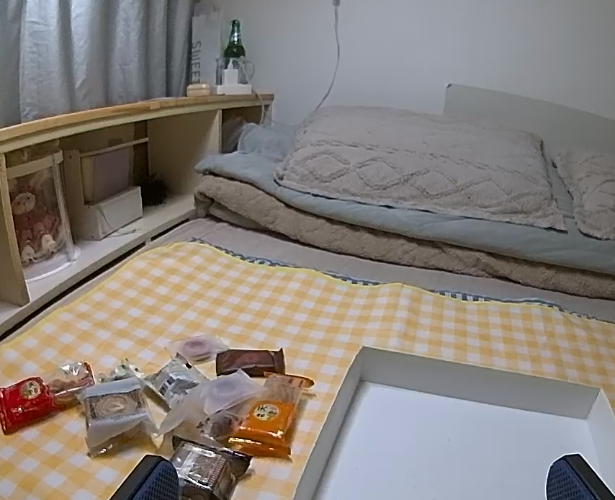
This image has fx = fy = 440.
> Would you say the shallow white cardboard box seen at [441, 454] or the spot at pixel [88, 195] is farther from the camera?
The spot at pixel [88, 195], I'd say.
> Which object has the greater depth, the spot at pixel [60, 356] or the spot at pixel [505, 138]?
The spot at pixel [505, 138] lies farther out.
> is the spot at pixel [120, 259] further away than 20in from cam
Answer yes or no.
yes
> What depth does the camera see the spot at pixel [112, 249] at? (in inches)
The spot at pixel [112, 249] sits about 33.4in away.
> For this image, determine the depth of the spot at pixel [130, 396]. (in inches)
17.1in from the camera.
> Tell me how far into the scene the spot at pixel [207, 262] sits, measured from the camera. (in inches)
The depth is 32.4in.
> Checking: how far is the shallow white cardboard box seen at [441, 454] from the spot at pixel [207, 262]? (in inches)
About 21.9in.
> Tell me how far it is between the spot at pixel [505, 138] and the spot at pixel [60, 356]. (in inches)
Roughly 46.5in in a straight line.
